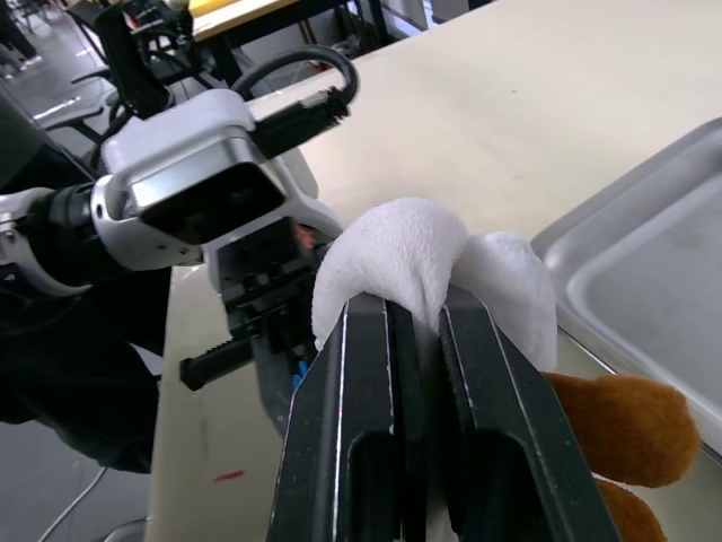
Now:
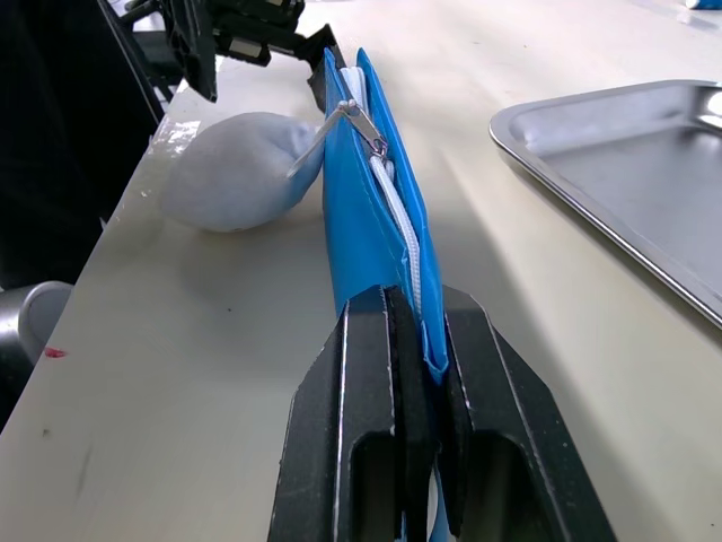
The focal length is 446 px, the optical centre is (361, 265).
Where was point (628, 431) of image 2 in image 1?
out of view
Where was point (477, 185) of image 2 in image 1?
hidden
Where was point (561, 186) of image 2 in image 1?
[637, 368]
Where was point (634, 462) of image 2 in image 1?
out of view
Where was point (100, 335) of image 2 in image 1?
out of view
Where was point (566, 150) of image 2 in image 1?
[618, 272]
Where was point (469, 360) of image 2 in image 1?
on the gripper
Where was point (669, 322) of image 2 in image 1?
out of view
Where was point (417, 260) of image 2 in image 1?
moved
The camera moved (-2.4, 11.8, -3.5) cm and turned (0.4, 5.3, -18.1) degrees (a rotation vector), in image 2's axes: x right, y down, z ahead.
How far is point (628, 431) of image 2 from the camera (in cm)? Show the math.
In image 1: out of view, so can't triangulate
Estimated depth ≈ 14.1 cm
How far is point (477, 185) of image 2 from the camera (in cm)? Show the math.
In image 1: hidden, so can't triangulate
Estimated depth ≈ 25.3 cm
